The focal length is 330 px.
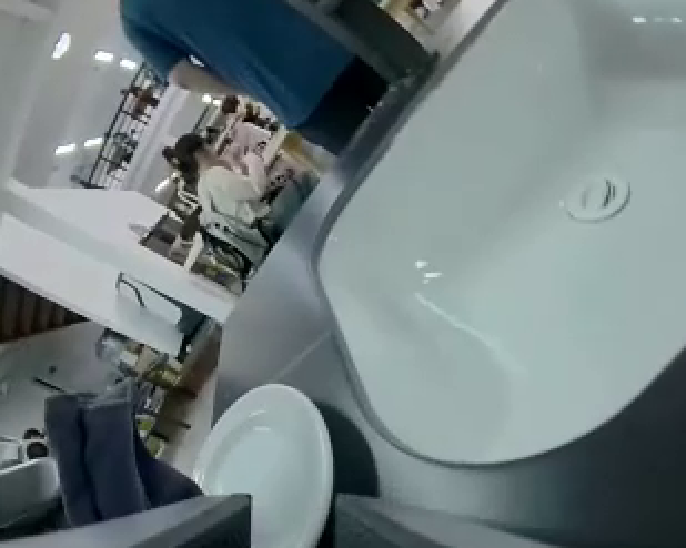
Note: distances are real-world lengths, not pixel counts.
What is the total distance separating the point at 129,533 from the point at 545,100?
429 millimetres

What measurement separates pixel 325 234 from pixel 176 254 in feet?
10.246

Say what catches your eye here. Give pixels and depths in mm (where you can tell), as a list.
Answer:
- plate [267,482]
- cloth [96,453]: 116 mm

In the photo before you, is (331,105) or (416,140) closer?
(416,140)

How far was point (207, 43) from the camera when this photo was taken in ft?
2.695

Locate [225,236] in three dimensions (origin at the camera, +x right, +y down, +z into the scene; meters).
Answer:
(-0.618, -0.213, 1.719)

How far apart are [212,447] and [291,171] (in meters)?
1.942

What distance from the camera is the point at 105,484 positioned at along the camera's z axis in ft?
0.368

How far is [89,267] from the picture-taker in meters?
3.024

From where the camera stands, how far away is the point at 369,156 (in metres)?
0.335

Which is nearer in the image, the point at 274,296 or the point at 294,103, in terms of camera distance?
the point at 274,296

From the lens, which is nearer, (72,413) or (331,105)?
(72,413)

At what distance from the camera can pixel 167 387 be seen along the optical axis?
3.162 m

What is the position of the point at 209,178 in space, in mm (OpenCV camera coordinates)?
(-682, -519, 1668)

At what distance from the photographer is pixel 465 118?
1.035 ft

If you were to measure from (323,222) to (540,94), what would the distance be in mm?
257

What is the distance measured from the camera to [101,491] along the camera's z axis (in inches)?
4.34

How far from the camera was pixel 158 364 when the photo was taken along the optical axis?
320.5 centimetres
